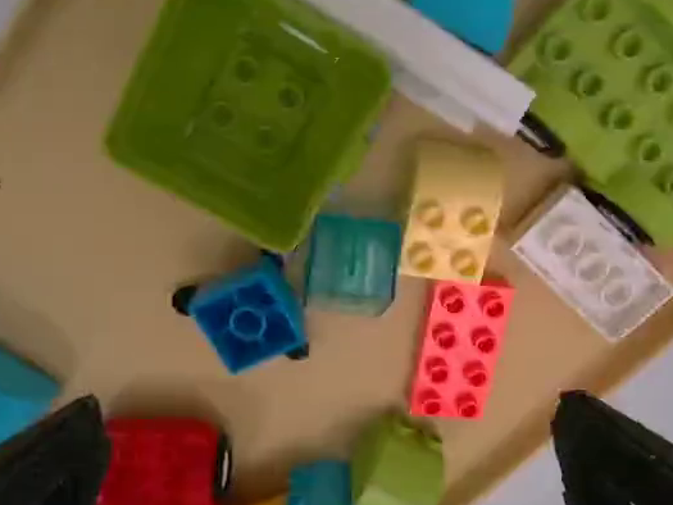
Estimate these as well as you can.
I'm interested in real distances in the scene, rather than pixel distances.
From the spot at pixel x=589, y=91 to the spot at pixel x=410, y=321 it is 111 millimetres.
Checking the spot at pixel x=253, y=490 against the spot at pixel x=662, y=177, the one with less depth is the spot at pixel x=662, y=177.
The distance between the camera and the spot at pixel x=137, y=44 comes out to 178 millimetres.
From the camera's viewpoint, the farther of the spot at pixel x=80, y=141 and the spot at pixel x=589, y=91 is the spot at pixel x=80, y=141.
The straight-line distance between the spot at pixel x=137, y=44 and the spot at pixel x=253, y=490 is 208 millimetres.
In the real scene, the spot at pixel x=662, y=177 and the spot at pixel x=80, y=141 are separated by 213 millimetres, point to point.
